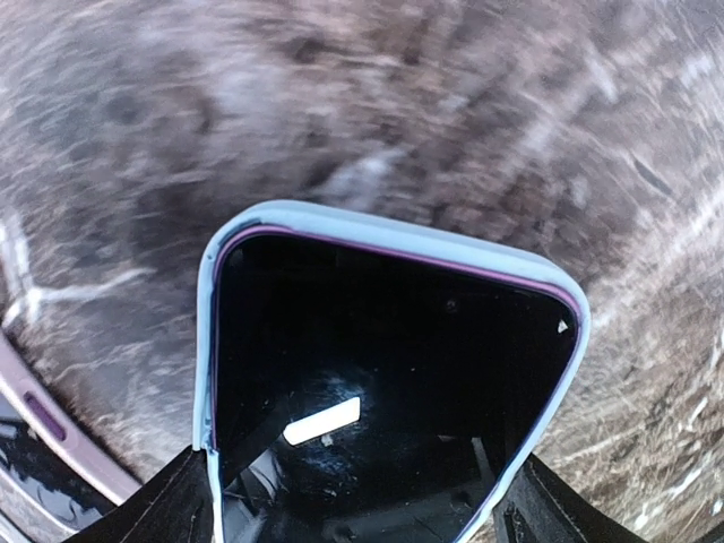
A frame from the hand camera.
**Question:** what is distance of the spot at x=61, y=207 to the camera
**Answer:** Somewhere near 7.5 centimetres.

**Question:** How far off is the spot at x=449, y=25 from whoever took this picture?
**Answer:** Looks like 6.1 centimetres.

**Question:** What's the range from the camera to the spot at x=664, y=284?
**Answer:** It's 7.8 centimetres away.

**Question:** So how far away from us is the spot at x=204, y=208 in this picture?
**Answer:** It's 7.5 centimetres away.

